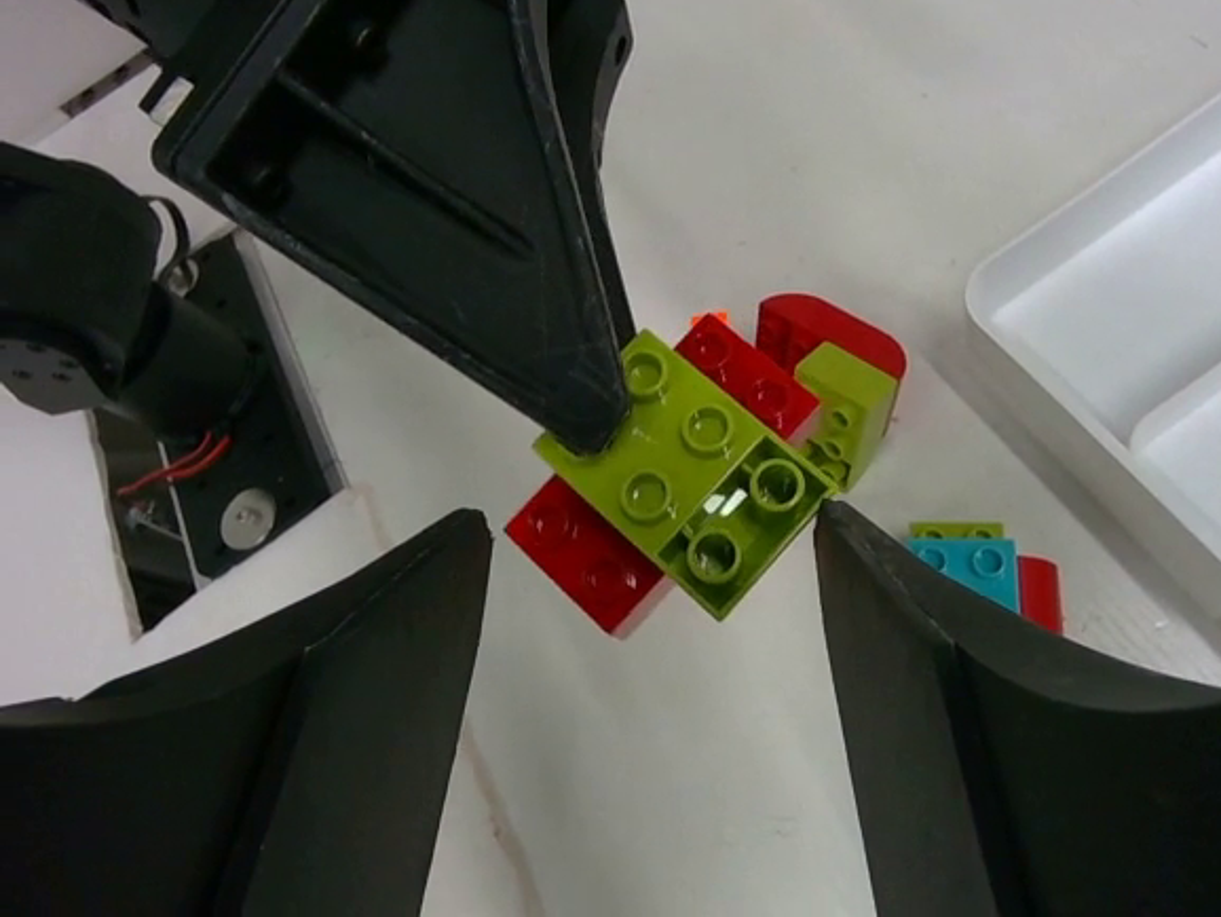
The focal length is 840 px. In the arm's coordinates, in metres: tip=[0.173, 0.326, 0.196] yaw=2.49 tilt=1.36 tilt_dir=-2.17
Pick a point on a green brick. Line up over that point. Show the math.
Green brick: at (698, 482)
Going straight down, the gripper lands at: (650, 523)
Error right in the image: about 0.010 m
Error up in the image: about 0.005 m
Image right, in the arm's axes = (cos(yaw), sin(yaw)) = (cos(2.49), sin(2.49)) = (-0.795, 0.606)
Image up, in the arm's axes = (-sin(yaw), cos(yaw)) = (-0.606, -0.795)
Move = error right * image right + error up * image up = 0.010 * (-0.795, 0.606) + 0.005 * (-0.606, -0.795) = (-0.011, 0.002) m
Target = tip + move = (0.173, 0.326) + (-0.011, 0.002) = (0.162, 0.328) m
Length of the move = sqrt((-0.011)^2 + 0.002^2) = 0.011 m
Already lined up (within 0.02 m)? 0.011 < 0.02, so yes
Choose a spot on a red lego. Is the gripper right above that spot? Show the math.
Red lego: at (725, 358)
Going straight down, the gripper lands at: (650, 523)
Error right in the image: about 0.013 m
Error up in the image: about 0.038 m
Image right, in the arm's axes = (cos(yaw), sin(yaw)) = (cos(2.49), sin(2.49)) = (-0.795, 0.606)
Image up, in the arm's axes = (-sin(yaw), cos(yaw)) = (-0.606, -0.795)
Move = error right * image right + error up * image up = 0.013 * (-0.795, 0.606) + 0.038 * (-0.606, -0.795) = (-0.033, -0.022) m
Target = tip + move = (0.173, 0.326) + (-0.033, -0.022) = (0.140, 0.304) m
Length of the move = sqrt((-0.033)^2 + (-0.022)^2) = 0.040 m
Lined up (within 0.02 m)? 0.040 >= 0.02, so no
